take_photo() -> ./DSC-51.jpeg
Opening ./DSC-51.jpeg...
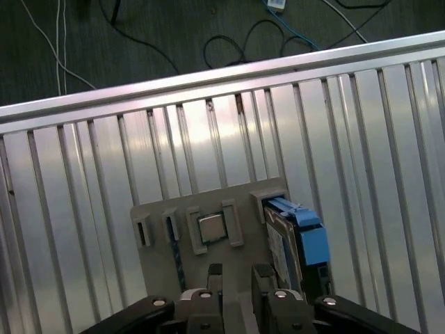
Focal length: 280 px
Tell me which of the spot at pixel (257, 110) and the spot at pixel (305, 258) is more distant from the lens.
The spot at pixel (257, 110).

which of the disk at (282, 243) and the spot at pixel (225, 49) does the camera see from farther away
The spot at pixel (225, 49).

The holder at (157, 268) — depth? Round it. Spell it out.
Fourteen inches.

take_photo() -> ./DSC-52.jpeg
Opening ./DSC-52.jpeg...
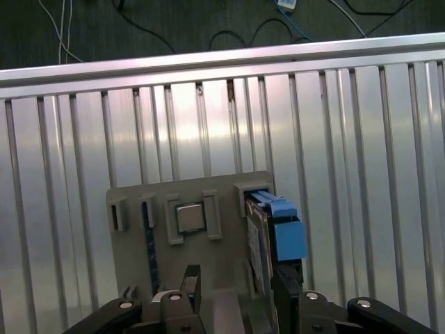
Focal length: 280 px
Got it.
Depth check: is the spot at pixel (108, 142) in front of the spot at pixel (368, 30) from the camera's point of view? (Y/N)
Y.

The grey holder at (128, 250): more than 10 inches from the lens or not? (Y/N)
Y.

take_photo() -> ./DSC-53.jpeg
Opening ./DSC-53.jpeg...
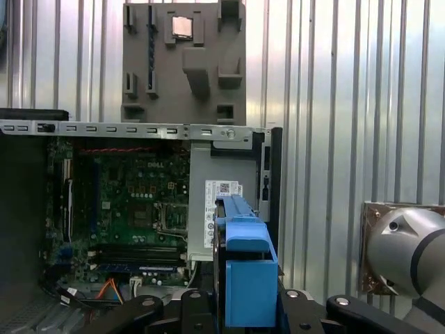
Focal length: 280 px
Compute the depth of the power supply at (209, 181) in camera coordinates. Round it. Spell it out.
Twelve inches.

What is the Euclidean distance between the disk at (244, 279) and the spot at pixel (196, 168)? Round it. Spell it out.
Eight inches.

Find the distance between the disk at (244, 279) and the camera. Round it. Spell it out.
Four inches.

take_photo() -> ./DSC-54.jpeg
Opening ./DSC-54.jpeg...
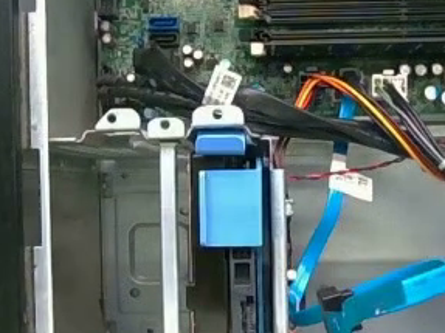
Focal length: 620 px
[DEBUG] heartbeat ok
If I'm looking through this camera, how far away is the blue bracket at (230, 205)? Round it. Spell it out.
Eight inches.

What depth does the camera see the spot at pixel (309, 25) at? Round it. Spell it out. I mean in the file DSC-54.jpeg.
Thirteen inches.

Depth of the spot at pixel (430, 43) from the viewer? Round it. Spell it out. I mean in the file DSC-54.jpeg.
Thirteen inches.

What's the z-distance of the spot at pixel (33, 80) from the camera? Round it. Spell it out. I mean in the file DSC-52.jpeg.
Fourteen inches.

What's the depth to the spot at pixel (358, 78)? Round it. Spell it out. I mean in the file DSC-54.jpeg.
Thirteen inches.

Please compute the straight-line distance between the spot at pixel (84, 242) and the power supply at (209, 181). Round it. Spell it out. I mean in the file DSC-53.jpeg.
Eleven inches.

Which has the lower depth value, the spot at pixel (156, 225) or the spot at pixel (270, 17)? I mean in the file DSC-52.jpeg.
The spot at pixel (156, 225).

